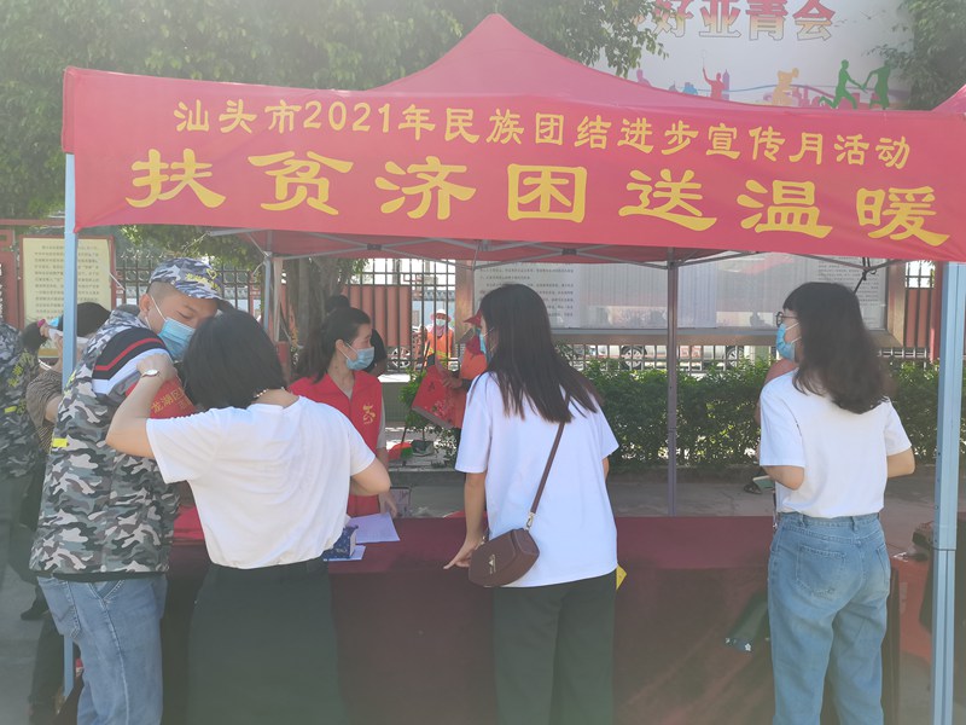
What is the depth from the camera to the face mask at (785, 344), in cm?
213.0
